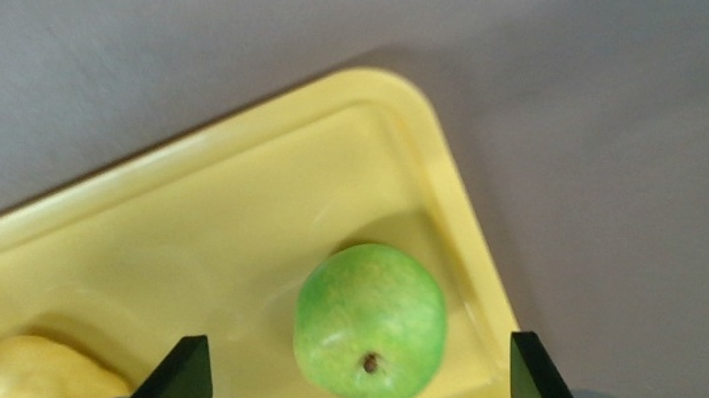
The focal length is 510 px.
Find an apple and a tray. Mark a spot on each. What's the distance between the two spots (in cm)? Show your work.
Apple: pixel (369, 339), depth ≈ 24.3 cm
Tray: pixel (200, 235), depth ≈ 29.4 cm
Difference in the image plane ≈ 10.9 cm
Depth difference = 29.4 − 24.3 = 5.1 cm
Straight-line distance = √(difference in the image plane² + depth difference²) = √(10.9² + 5.1²) = 12.0 cm
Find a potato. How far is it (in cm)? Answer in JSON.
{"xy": [33, 382], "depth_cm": 28.5}
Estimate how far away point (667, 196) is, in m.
0.306
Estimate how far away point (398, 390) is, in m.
0.255
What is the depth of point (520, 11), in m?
0.260
